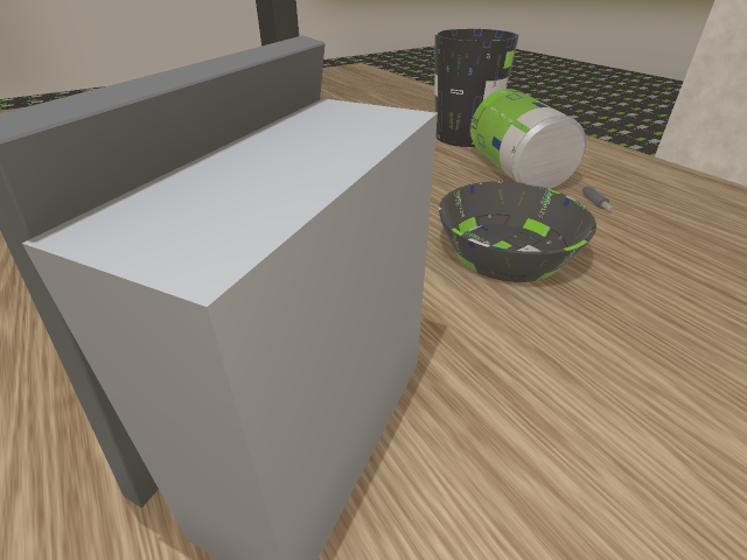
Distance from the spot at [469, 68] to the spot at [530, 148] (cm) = 14.2
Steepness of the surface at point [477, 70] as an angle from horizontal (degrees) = 85
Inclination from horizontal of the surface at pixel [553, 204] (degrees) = 69
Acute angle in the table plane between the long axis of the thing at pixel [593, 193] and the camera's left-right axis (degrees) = 81
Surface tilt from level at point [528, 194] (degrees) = 70
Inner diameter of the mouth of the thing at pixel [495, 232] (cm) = 10.8
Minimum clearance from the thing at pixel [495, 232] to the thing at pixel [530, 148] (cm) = 4.4
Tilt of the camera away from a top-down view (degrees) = 53
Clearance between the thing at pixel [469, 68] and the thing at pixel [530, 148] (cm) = 2.2
